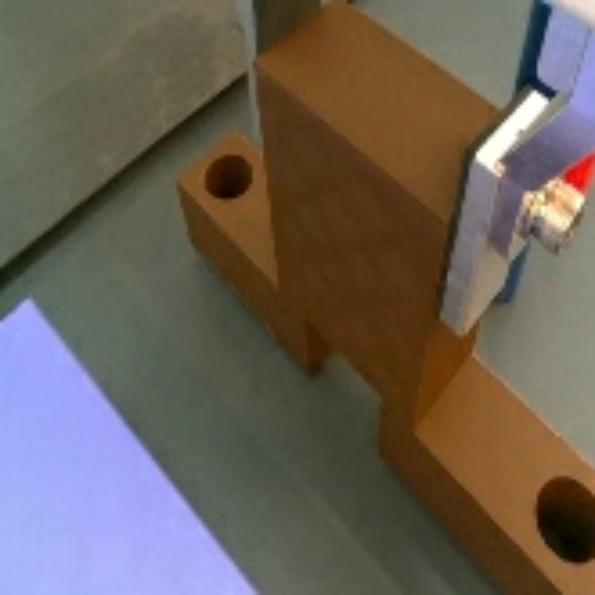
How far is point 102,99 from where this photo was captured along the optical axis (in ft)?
0.860

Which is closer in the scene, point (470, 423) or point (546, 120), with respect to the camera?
point (546, 120)

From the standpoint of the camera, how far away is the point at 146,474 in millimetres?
143

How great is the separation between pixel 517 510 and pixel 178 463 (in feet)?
0.381

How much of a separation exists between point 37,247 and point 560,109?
0.743 ft

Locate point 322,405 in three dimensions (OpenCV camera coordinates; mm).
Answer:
(10, 31, 212)

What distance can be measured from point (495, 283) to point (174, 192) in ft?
0.567

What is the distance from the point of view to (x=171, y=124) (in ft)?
0.917

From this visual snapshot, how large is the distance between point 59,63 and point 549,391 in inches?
9.02

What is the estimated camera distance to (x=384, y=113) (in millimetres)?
143

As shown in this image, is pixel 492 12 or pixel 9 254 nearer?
pixel 9 254

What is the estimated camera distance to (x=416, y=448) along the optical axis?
0.190m

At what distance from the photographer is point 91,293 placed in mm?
243

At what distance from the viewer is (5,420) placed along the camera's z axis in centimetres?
15.3

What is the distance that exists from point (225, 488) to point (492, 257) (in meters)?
0.114

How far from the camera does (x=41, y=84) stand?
249mm

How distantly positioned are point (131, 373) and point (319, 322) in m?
0.077

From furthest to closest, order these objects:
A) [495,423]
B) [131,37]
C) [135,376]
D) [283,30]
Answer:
[131,37], [135,376], [495,423], [283,30]

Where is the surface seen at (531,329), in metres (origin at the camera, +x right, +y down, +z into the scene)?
(0.095, 0.010, 0.222)

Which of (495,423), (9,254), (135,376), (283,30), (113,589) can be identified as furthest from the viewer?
(9,254)

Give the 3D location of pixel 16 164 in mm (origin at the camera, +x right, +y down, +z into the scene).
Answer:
(-118, -42, 244)

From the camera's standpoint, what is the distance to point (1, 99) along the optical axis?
0.791ft

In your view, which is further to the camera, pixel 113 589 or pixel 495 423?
pixel 495 423
